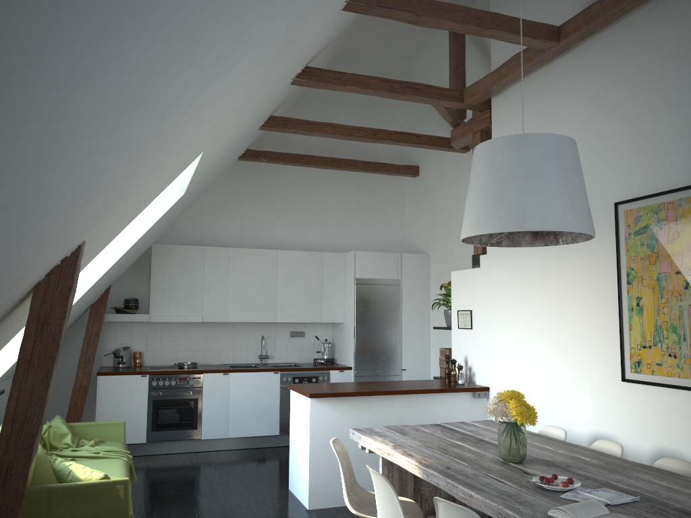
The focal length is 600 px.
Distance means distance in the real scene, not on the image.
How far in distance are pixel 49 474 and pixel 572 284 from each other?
3.65 meters

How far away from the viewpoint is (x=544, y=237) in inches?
138

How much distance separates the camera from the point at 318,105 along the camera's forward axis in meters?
8.35

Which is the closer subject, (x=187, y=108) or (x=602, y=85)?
(x=187, y=108)

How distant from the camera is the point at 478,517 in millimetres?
2289

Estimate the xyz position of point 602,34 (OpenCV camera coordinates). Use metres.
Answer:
(1.81, -1.59, 4.22)

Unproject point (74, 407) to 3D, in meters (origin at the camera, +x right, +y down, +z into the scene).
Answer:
(-2.91, 1.60, 6.42)

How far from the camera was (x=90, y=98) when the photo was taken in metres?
1.29

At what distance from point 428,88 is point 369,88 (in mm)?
576

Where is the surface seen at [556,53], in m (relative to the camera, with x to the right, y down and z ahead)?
(1.56, -1.52, 4.44)

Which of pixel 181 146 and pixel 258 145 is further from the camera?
pixel 258 145

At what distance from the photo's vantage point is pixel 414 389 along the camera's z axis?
5.12 meters

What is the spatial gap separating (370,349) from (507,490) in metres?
4.88

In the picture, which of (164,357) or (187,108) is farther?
(164,357)

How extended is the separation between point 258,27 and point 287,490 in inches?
168

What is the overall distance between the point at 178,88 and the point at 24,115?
867 mm

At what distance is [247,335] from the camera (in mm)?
7734

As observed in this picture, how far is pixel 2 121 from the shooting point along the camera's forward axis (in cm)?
102

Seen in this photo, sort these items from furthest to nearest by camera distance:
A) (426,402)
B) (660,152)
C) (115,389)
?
1. (115,389)
2. (426,402)
3. (660,152)

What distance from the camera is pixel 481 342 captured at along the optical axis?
18.1ft

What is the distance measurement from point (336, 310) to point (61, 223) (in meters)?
5.76

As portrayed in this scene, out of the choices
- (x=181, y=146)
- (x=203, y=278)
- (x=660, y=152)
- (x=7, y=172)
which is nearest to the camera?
(x=7, y=172)

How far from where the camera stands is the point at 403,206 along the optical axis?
8.66m
